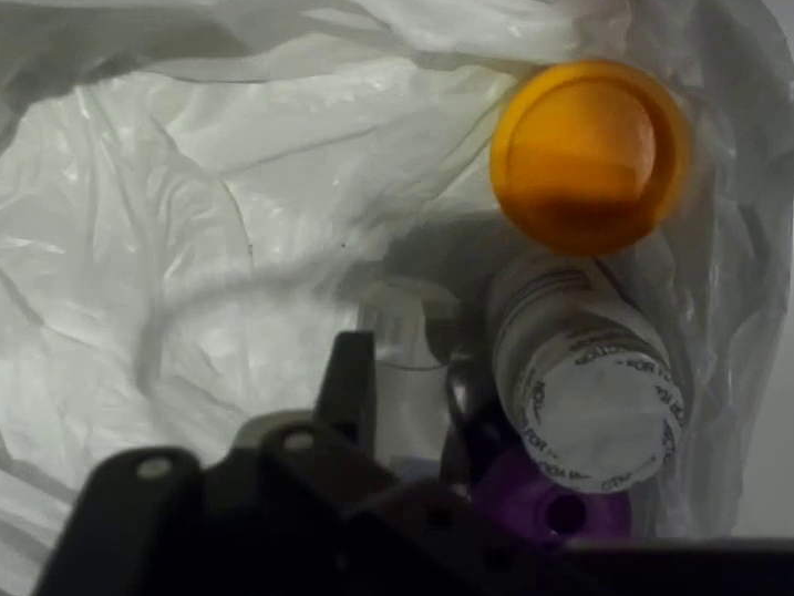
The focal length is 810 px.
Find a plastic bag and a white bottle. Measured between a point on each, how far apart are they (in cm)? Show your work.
Plastic bag: at (115, 104), depth: about 25.2 cm
White bottle: at (594, 396), depth: about 19.9 cm
Offset across the image: about 16.0 cm
Depth offset = 25.2 - 19.9 = 5.3 cm
Total distance = sqrt(offset across the image^2 + depth offset^2) = sqrt(16.0^2 + 5.3^2) = 16.9 cm
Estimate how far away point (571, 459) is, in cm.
20.3
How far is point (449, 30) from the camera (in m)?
0.21
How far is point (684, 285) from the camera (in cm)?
22.9
